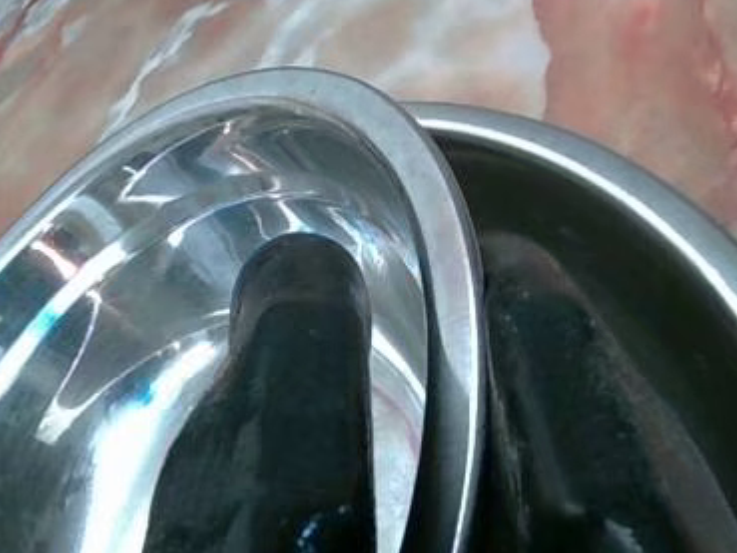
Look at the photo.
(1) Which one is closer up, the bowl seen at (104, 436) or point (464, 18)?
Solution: The bowl seen at (104, 436), I think.
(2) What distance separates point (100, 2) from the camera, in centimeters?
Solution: Roughly 38.0 cm.
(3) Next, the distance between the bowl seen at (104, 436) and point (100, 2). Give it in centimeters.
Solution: My estimate is 27.9 cm.
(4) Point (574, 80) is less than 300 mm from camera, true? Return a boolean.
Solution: true
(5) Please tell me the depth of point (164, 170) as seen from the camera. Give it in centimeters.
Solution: Approximately 14.9 cm.
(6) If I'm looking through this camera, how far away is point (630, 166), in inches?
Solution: It's 5.1 in away.
